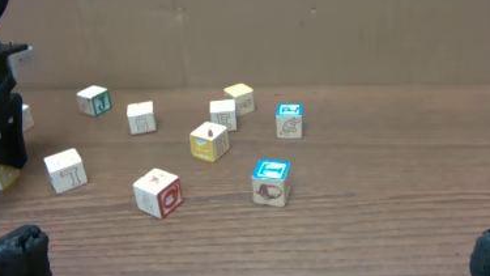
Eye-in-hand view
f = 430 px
the wooden cube seen at x=157, y=187 along-axis offset from fingertips - 23.8 centimetres
the wooden cube seen at x=157, y=187 lateral side vs the fingertips - left
the bee cube seen at x=269, y=177 offset from the fingertips along pointing direction - 24.7 centimetres
